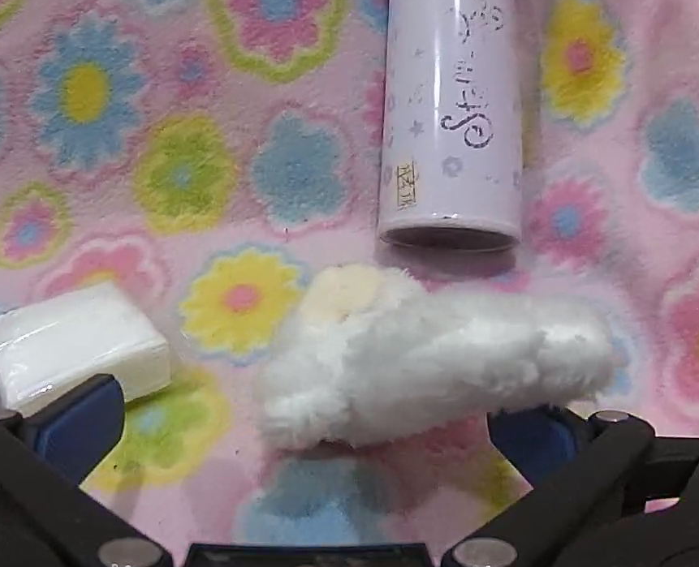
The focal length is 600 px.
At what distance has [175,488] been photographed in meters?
0.17

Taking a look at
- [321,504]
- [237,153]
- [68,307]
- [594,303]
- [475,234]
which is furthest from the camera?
[237,153]

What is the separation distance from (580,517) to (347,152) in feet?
0.79

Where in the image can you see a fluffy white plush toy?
(425, 356)

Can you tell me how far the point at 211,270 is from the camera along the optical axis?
263 millimetres

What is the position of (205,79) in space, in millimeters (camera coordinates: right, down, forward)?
(-69, -98, 276)

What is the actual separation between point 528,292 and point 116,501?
17.6 cm

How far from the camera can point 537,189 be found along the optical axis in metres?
0.27

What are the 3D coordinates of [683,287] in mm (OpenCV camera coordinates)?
(126, 4, 204)

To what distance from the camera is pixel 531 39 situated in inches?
10.66

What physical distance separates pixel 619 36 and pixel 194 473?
258mm

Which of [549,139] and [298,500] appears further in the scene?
[549,139]

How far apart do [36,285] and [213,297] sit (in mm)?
85

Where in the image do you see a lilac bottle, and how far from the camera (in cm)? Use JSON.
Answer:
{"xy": [449, 88], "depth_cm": 24.4}

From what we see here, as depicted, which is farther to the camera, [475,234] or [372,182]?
[372,182]

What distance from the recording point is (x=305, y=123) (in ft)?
0.93

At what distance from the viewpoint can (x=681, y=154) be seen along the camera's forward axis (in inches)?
8.58

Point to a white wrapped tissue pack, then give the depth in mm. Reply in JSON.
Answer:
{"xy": [75, 347], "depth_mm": 184}

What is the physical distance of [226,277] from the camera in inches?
10.18

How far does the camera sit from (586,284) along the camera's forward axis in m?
0.24

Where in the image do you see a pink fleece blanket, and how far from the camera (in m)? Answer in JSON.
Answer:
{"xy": [166, 40], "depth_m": 0.270}
